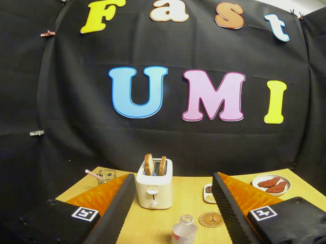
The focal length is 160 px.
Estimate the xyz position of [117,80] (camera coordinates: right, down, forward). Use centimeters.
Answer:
(-24.5, -24.7, 78.4)

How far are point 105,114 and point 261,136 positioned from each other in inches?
35.53

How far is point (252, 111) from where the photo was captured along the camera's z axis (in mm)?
802

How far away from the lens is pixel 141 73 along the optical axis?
78.0cm

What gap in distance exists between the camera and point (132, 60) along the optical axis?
2.527 feet

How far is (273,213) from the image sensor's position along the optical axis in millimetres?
58

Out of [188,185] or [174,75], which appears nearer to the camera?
[188,185]

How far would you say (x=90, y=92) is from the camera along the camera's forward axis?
794mm

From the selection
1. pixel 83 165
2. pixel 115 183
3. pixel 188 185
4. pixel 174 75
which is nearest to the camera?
pixel 115 183

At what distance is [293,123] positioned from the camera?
81.3 centimetres

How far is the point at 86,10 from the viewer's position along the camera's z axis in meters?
0.715

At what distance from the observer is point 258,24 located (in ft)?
2.371

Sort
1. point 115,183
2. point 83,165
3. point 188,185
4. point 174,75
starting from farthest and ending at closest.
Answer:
point 83,165
point 174,75
point 188,185
point 115,183

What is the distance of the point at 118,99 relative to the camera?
79.7 centimetres

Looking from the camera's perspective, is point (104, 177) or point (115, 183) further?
point (104, 177)

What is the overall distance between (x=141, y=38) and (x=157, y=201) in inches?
34.91

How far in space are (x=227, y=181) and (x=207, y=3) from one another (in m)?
1.123

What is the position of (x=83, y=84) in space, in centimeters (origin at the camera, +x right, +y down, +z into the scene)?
(-44.8, -23.0, 78.8)

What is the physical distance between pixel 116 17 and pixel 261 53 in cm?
93.7

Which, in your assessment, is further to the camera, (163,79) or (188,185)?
(163,79)

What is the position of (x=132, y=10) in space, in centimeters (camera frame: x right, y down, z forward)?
(-21.1, -76.9, 72.3)

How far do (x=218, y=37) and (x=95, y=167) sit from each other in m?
1.136

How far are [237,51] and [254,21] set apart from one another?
34.8 centimetres
